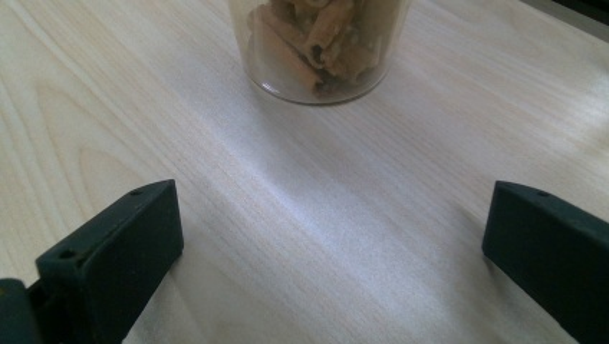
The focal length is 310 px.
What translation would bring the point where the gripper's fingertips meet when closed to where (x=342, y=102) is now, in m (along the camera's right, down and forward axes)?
(0.006, -0.034, 0.009)

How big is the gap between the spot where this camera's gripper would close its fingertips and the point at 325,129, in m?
0.022

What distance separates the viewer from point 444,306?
88mm

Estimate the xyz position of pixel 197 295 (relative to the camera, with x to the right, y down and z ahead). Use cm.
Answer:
(-3.1, 3.6, 9.0)

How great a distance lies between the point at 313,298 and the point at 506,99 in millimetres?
107

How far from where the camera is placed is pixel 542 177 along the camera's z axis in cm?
10.7

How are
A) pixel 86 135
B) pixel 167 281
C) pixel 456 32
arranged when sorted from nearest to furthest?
pixel 167 281, pixel 86 135, pixel 456 32

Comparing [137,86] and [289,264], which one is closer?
[289,264]

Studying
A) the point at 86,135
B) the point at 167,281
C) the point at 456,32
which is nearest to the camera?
the point at 167,281

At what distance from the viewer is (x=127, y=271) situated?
61 mm

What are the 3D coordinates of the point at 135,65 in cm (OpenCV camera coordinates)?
(-7.1, -4.5, 13.1)

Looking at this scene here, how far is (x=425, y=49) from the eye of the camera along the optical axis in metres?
0.135

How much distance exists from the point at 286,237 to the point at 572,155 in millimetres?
106

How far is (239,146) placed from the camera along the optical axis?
113mm

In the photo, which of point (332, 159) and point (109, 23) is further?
point (109, 23)

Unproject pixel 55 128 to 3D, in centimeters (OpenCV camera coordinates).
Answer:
(-9.4, -1.6, 11.7)

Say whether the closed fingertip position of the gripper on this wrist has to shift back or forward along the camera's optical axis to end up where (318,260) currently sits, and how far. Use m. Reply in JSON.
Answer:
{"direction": "back", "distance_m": 0.018}

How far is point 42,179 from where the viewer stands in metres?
0.107

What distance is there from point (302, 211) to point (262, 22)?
0.061 m

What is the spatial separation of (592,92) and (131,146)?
0.591 feet

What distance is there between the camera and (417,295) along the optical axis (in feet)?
0.294

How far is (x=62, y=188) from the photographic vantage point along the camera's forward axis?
4.14 inches

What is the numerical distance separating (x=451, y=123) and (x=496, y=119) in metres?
0.018

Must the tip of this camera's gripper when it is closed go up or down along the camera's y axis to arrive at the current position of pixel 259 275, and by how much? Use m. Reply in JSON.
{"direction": "down", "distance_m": 0.024}

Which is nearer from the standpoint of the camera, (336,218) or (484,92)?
(336,218)

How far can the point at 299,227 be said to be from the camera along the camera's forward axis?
0.099 metres

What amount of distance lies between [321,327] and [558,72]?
139 mm
